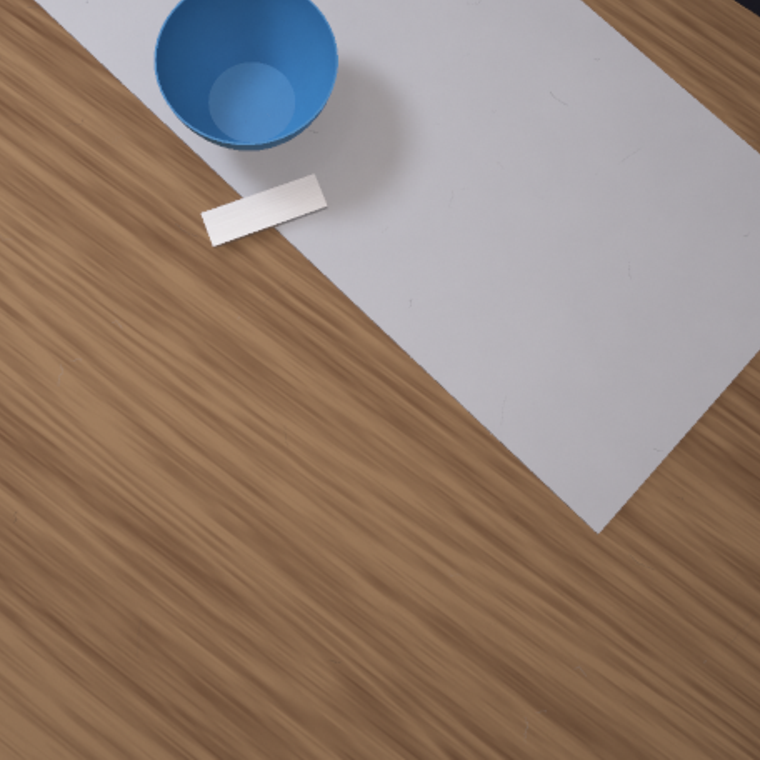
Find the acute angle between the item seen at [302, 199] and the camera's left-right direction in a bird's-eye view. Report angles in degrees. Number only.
22

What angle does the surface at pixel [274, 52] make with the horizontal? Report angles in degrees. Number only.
55

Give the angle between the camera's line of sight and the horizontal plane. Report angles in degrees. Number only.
80

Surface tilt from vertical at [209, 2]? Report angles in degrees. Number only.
17

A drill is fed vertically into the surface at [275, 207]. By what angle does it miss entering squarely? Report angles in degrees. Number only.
0

